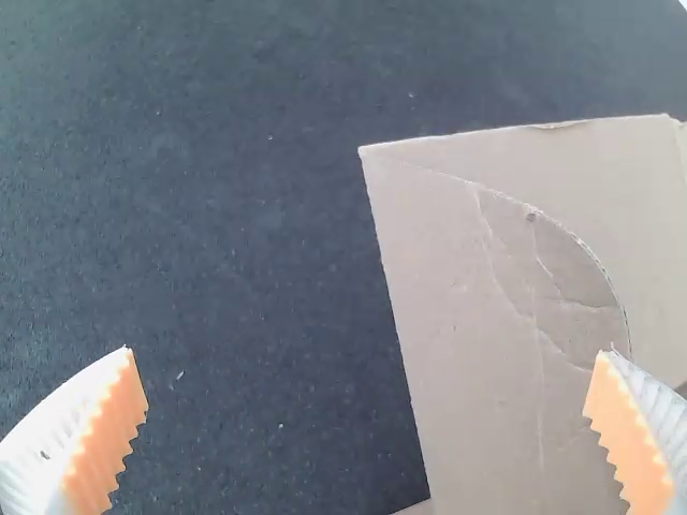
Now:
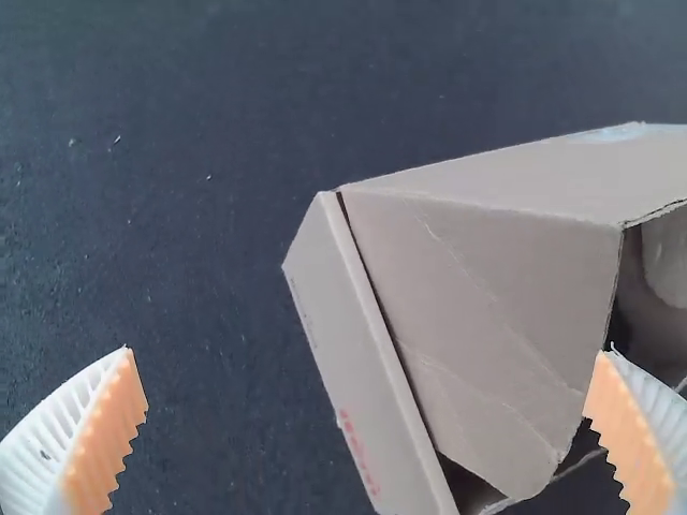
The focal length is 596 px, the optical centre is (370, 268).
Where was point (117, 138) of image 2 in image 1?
[178, 372]
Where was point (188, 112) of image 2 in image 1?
[255, 345]
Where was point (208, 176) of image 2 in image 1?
[281, 422]
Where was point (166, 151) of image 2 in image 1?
[234, 392]
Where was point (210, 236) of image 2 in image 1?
[285, 486]
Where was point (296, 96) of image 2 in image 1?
[371, 328]
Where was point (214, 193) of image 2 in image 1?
[287, 441]
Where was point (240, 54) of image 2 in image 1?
[310, 274]
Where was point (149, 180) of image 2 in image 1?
[218, 424]
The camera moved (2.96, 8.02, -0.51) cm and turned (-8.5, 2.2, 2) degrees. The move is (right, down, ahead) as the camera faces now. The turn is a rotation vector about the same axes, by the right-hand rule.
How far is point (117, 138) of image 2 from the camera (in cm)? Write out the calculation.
Match in image 1: (178, 372)
Lens distortion: too large to triangulate
Depth ≈ 27.5 cm
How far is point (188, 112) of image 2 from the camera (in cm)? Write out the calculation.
Match in image 1: (255, 345)
Lens distortion: too large to triangulate
Depth ≈ 29.1 cm
